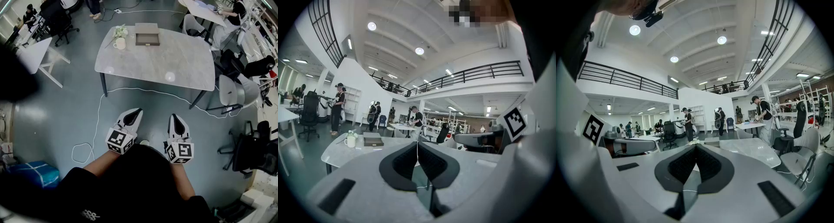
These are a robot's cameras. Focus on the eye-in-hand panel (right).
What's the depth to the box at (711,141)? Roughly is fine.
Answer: 97 centimeters.
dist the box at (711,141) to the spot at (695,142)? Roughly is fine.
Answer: 27 centimeters.
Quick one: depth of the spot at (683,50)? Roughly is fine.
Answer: 399 centimeters.
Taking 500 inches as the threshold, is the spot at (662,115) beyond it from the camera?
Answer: Nope.
